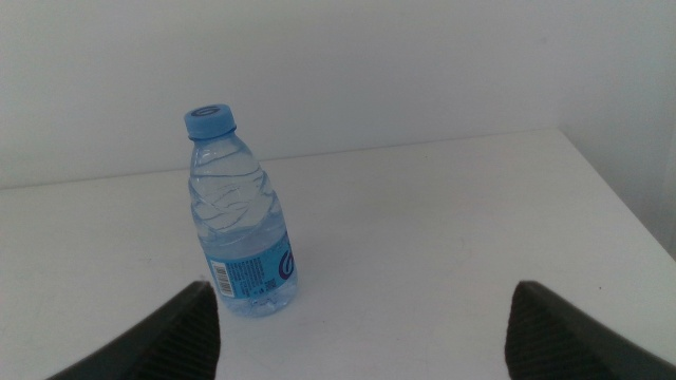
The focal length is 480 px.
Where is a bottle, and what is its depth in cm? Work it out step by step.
Position in the image: (238, 216)
Edges: (207, 105), (265, 315)
Size in the image = sqrt((265 - 207)^2 + (315 - 105)^2) = 218 px
Physical size ≈ 16.8 cm
Distance from the camera = focal length * physical size / size in the image = 480 * 16.8 / 218 = 37.0 cm
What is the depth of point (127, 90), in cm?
62.4
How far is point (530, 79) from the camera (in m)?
0.586
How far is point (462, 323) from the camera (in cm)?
35.3
